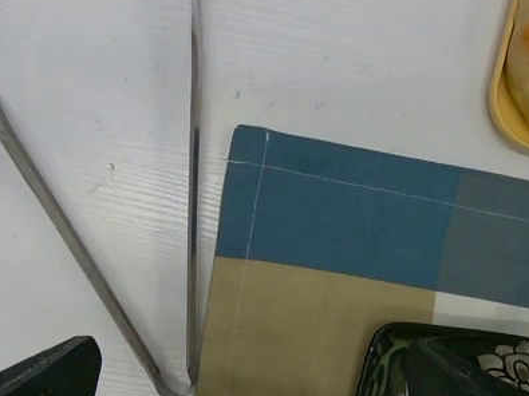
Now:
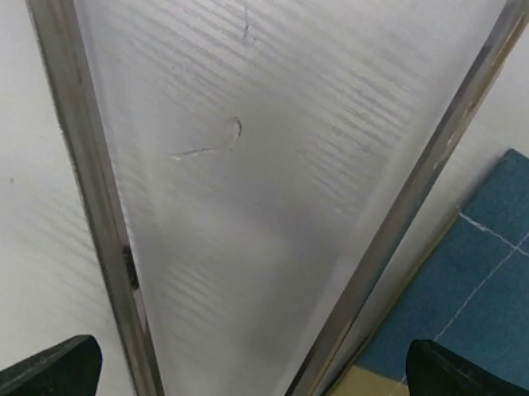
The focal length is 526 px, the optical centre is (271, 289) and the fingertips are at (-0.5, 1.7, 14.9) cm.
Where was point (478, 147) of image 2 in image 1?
[222, 129]
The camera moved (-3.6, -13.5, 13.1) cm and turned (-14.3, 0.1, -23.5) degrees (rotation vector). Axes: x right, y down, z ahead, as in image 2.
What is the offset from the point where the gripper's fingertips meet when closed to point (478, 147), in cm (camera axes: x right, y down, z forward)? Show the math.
Same point in image 1: (222, 129)
Lens distortion: small
Corrected for the turn = (222, 129) rotated by (14.3, -0.1, 23.5) degrees = (320, -34)
Disparity in y = -34 - 147 = -181 px
Pixels from centre = -34 - 289 = -323 px
Depth = (focal length * move down - pixels from centre * move ahead) / disparity = (526 * (-13.5) - (-323) * 13.1) / (-181) = (-7101 - (-4231.3)) / (-181) = -2869.7 / (-181) = 15.9 cm
Right of the camera = (x - centre x) * depth / focal length = (478 - 271) * 15.9 / 526 = 6.3 cm
Down from the camera = (y - centre y) * depth / focal length = (147 - 289) * 15.9 / 526 = -4.3 cm
Offset = (right, down, depth) - fingertips = (6.3, -4.3, 15.9) - (-0.5, 1.7, 14.9) = (6.8, -6.0, 1.0) cm
Is that point where the fingertips would close? no
